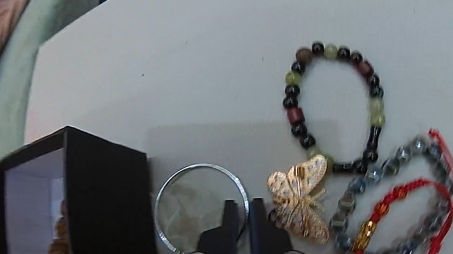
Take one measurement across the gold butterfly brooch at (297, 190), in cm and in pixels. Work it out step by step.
True size: about 3.5 cm
Endpoints: (297, 164), (299, 236)
Size in the image = sqrt((299 - 297)^2 + (236 - 164)^2) = 72 px
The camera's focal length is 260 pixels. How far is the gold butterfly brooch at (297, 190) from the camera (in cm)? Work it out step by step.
Depth = focal length * true size / size in the image = 260 * 3.5 / 72 = 12.6 cm
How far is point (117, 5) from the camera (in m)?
0.194
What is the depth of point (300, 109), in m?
0.128
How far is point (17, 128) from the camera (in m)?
0.203
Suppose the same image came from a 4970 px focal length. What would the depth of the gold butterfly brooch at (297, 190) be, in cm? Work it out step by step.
Depth = focal length * true size / size in the image = 4970 * 3.5 / 72 = 241.6 cm
